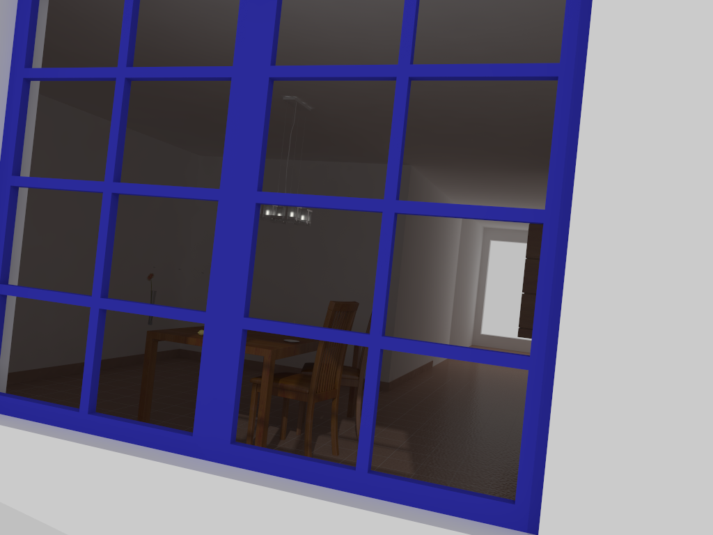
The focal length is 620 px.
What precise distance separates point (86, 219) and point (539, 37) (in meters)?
4.61

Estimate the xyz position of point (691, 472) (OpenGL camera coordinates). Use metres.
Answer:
(0.66, -0.40, -1.22)

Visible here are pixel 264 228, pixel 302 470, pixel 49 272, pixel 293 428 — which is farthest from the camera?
pixel 264 228

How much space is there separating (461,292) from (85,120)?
713cm

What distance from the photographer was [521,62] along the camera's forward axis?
11.1ft

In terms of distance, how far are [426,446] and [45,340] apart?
3.56 metres

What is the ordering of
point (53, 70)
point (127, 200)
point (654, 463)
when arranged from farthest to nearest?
point (127, 200)
point (53, 70)
point (654, 463)

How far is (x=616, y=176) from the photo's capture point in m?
1.28

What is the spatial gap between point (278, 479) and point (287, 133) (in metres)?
4.65

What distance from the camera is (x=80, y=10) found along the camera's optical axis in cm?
331

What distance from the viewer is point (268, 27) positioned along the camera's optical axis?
165 centimetres

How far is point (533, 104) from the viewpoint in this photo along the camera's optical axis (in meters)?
4.12

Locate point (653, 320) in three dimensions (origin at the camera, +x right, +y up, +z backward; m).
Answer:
(0.60, -0.11, -1.25)

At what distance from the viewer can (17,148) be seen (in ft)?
6.31

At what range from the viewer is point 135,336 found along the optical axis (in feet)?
22.3

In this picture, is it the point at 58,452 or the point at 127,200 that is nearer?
the point at 58,452

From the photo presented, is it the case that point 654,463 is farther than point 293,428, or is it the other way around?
point 293,428

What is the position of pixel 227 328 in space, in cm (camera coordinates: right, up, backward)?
(-35, -16, -165)

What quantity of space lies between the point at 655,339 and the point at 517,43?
2295 millimetres

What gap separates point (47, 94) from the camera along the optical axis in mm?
5276

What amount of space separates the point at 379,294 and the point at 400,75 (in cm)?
54

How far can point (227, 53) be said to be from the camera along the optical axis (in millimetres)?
3760

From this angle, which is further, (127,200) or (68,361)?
(127,200)
